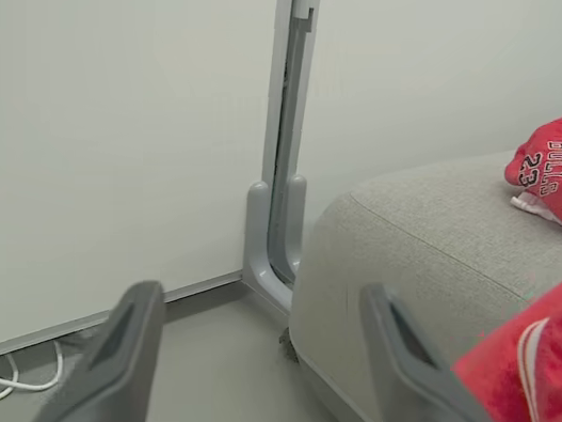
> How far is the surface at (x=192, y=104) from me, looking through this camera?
73.1 centimeters.
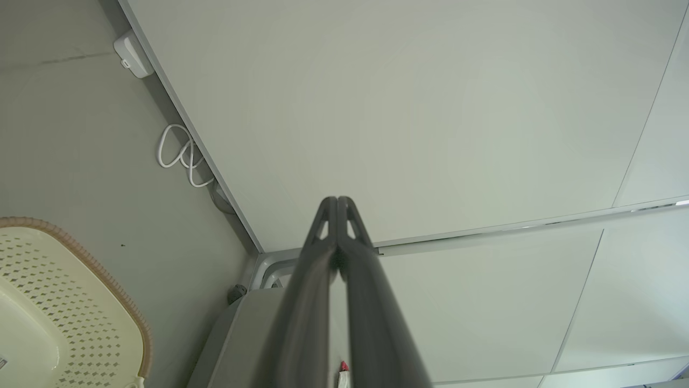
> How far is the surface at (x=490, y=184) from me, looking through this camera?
76.5 centimeters.
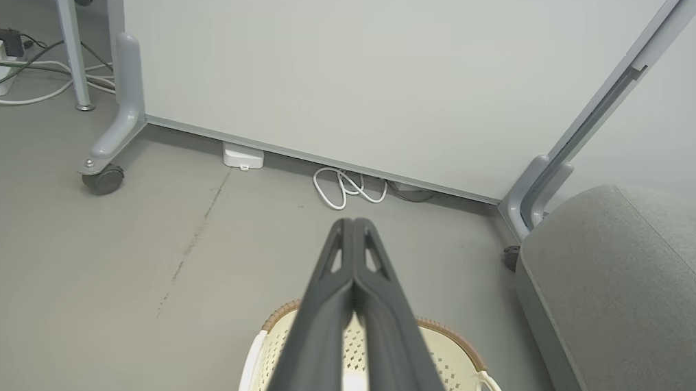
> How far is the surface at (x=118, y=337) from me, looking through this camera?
47.8 centimeters.
